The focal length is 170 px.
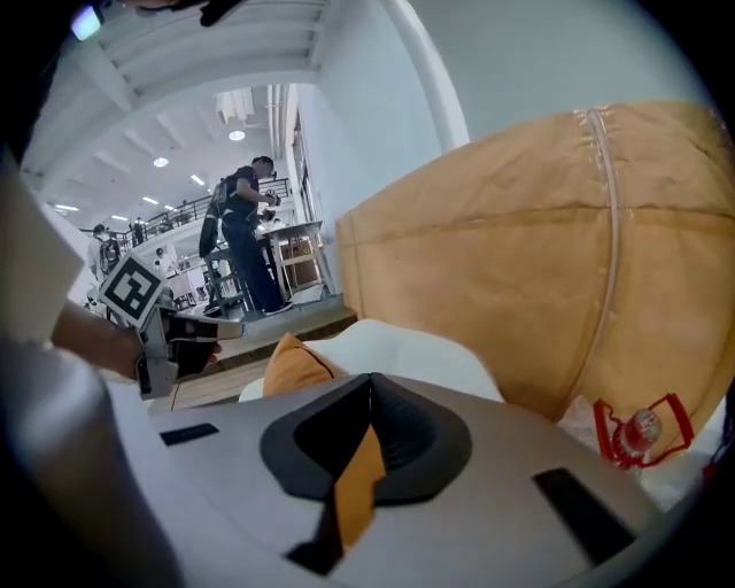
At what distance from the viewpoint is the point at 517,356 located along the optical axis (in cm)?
38.7

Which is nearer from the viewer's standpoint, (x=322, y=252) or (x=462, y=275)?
(x=462, y=275)

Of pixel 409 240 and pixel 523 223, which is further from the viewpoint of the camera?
pixel 409 240

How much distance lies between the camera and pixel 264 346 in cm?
113.7

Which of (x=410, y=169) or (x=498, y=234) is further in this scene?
(x=410, y=169)

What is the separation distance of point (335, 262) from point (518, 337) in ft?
4.850

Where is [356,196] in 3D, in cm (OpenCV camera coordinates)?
(-9.1, -65.2, 113.8)

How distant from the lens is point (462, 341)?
1.880ft

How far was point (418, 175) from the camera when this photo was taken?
0.549 meters

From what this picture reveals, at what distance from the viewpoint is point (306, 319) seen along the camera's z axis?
1.474 metres

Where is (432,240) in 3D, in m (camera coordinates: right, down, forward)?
(0.227, -0.174, 0.590)

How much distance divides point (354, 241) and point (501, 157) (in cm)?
99.5

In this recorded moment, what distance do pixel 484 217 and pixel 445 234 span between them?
15.0 cm

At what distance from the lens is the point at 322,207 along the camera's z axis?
6.766 feet

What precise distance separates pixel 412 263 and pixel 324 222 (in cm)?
179.8

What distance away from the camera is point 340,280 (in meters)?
1.644

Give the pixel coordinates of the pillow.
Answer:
(295,368)

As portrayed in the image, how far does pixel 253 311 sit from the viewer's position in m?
1.689
